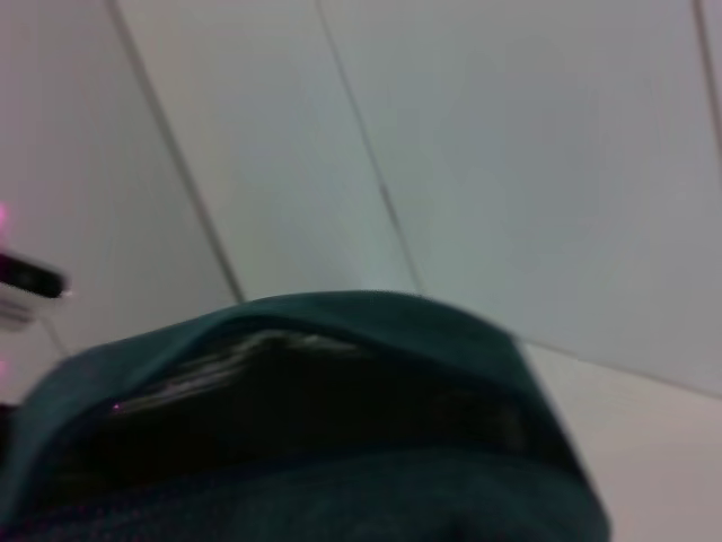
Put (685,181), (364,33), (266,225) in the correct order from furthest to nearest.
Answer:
(266,225), (364,33), (685,181)

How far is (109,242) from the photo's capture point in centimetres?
118.6

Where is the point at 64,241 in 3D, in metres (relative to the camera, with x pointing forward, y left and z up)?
(1.147, 0.506, 0.053)

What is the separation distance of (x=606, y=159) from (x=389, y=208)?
27.4 centimetres

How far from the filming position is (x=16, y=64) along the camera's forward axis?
3.467 ft

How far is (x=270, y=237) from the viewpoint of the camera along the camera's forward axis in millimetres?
978

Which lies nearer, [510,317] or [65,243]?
[510,317]

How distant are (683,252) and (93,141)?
98.8 centimetres

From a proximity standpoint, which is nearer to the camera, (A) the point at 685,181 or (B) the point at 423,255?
(A) the point at 685,181

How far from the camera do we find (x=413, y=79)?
53.3 centimetres

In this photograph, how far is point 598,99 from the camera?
0.404m

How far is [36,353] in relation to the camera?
1.157m

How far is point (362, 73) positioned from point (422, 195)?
0.382 feet

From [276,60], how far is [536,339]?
381mm

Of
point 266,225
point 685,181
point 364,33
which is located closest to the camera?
point 685,181

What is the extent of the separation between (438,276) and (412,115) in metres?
0.168

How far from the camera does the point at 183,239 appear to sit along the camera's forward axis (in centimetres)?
125.1

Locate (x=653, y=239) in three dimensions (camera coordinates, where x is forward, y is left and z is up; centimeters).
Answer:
(42.2, -17.5, 2.0)

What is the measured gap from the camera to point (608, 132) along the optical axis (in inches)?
16.10

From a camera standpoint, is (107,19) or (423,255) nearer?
(423,255)

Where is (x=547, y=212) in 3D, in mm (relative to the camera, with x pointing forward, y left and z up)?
(487, -127, 43)

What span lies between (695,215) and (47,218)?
102.4cm

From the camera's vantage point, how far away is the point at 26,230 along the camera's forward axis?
3.656ft
